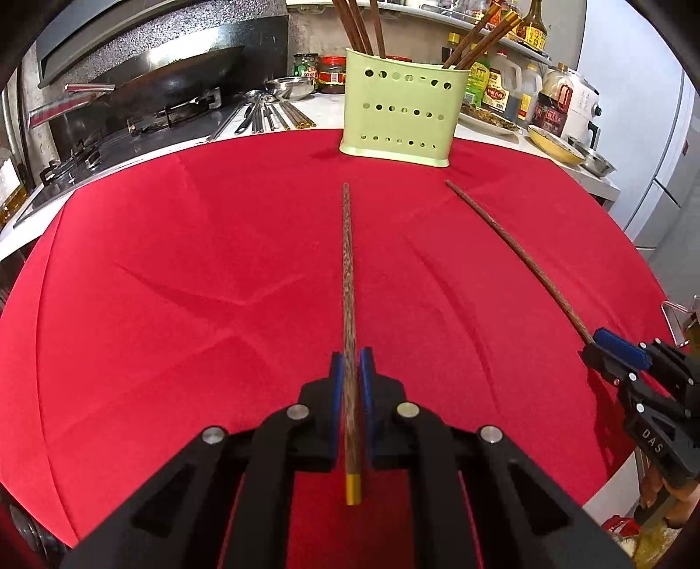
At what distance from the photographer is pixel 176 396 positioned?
121 millimetres

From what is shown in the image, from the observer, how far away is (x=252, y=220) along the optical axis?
0.694ft

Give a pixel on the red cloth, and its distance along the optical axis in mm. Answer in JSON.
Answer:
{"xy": [174, 272], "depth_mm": 174}

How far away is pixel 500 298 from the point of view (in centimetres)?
17.6

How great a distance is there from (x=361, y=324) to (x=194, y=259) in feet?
0.448

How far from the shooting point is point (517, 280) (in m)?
0.188

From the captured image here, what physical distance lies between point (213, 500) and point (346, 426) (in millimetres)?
82

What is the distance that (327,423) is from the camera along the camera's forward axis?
0.076 m

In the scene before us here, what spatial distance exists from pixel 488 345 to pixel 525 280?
0.082 meters

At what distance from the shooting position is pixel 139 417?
0.108m

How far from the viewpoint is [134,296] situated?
6.18 inches

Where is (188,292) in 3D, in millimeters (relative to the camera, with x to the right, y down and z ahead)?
(-112, -2, 163)

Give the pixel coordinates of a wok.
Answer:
[166,73]

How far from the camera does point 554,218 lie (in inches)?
10.28

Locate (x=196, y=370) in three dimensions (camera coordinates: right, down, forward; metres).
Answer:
(-0.087, 0.043, 0.132)

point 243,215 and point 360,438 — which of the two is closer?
point 360,438

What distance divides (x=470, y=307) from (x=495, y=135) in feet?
1.765

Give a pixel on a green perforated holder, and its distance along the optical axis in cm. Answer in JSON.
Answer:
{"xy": [399, 108], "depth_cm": 24.8}

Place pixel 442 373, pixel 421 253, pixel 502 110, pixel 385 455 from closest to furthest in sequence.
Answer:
pixel 385 455 < pixel 442 373 < pixel 421 253 < pixel 502 110

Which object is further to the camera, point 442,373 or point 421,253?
point 421,253
